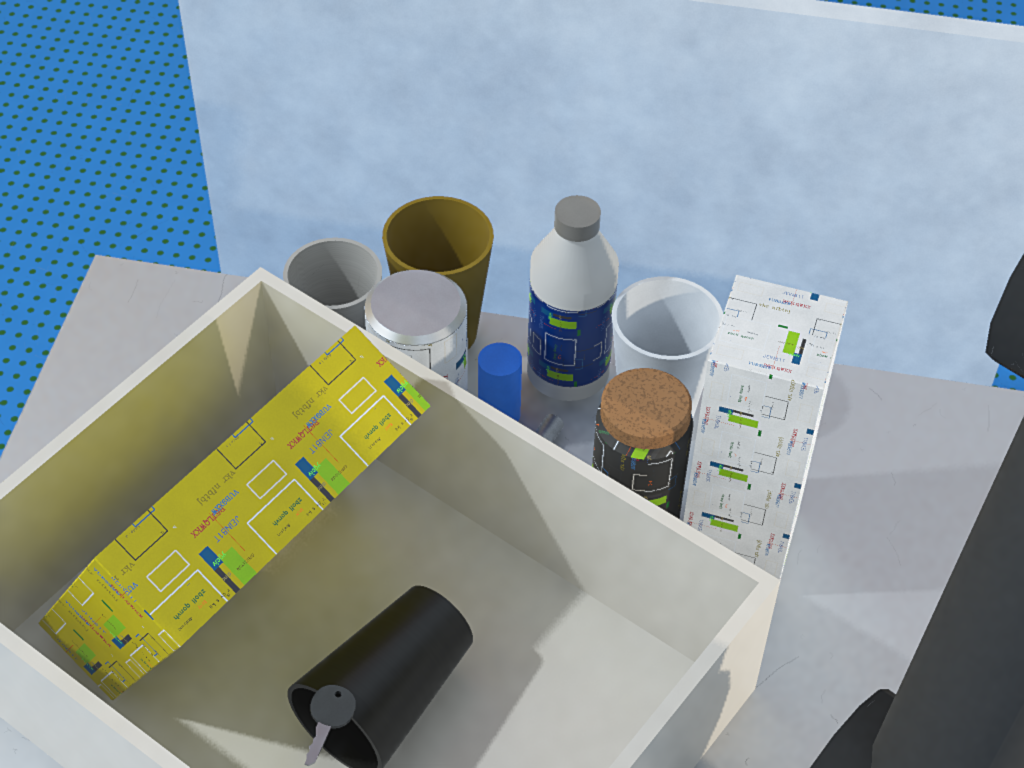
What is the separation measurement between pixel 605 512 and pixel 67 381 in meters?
0.423

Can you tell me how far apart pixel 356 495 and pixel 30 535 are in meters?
0.219

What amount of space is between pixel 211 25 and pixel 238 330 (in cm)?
42.4

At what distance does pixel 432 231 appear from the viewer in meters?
1.259

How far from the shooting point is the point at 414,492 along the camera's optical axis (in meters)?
1.195

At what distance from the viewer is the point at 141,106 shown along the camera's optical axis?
107.16 inches

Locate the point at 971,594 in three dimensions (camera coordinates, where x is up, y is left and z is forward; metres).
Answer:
(-0.095, -0.207, 0.800)

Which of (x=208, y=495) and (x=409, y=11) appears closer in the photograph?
(x=208, y=495)

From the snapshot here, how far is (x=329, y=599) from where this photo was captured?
1.139 meters

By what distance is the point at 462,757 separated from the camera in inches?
42.03

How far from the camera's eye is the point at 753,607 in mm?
1001

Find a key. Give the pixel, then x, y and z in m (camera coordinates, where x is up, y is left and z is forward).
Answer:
(329, 715), at (-0.186, 0.103, 1.000)

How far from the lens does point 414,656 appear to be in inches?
40.96

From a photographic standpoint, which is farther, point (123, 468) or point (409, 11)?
point (409, 11)

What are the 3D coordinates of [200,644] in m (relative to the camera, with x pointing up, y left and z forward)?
(-0.163, 0.195, 1.116)

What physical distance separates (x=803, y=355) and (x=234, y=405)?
0.408m

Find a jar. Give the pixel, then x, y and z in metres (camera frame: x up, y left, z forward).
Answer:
(645,435), at (-0.031, -0.080, 1.062)

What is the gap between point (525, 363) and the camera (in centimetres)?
127.5

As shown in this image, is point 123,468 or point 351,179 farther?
point 351,179
